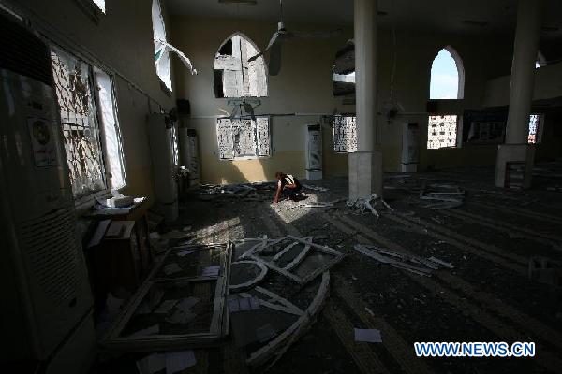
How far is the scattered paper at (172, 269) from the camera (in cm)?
333.0
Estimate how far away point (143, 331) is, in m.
2.17
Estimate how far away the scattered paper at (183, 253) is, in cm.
381.8
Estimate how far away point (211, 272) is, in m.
3.22
